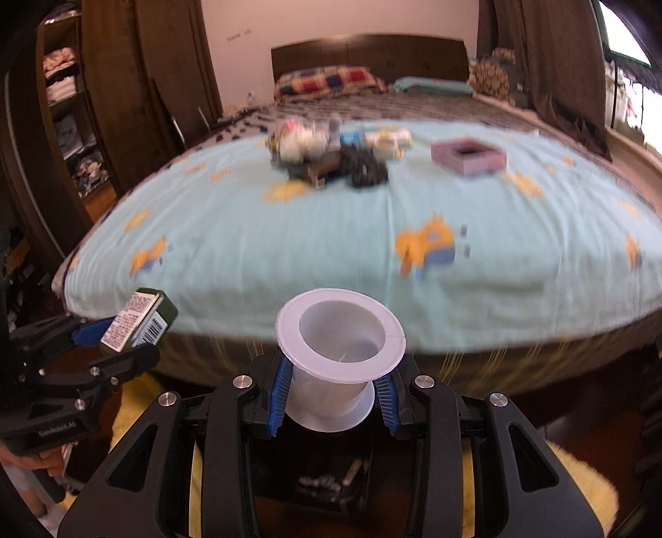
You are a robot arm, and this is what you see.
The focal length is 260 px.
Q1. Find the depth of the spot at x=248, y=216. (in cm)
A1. approximately 25.7 cm

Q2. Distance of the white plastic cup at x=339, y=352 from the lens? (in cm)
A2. approximately 11.3 cm

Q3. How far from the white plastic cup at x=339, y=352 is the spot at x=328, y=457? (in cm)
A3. approximately 48.5 cm

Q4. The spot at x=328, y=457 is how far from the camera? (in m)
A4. approximately 0.441 m

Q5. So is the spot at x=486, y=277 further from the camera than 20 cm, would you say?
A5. no

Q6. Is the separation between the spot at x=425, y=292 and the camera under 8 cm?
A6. no

